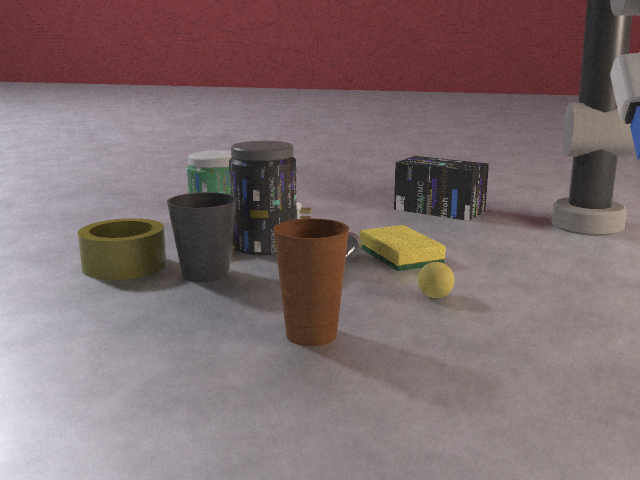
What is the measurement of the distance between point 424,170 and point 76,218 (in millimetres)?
555

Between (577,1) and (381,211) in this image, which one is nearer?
(381,211)

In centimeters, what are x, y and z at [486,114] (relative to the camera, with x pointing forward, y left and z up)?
(244.7, -60.1, 45.3)

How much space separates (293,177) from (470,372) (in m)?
0.394

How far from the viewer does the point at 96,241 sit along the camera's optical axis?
31.10 inches

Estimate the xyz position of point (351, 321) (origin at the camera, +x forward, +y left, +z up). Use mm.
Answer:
(685, -32, -82)

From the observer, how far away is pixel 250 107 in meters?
2.690

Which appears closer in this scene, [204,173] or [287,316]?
[287,316]

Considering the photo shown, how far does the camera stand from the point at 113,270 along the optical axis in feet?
2.618

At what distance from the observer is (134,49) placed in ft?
12.613

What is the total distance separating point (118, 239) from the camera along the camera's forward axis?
0.794 meters

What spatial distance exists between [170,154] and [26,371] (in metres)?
1.108

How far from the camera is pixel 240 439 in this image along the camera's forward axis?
0.486 metres

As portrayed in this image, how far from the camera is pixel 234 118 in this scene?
233.9 cm

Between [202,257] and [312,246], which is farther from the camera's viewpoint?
[202,257]

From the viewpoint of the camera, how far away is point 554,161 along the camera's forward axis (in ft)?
5.062

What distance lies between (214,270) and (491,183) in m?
0.711

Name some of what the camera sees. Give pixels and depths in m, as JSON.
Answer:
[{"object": "ball", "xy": [436, 280], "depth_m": 0.723}]
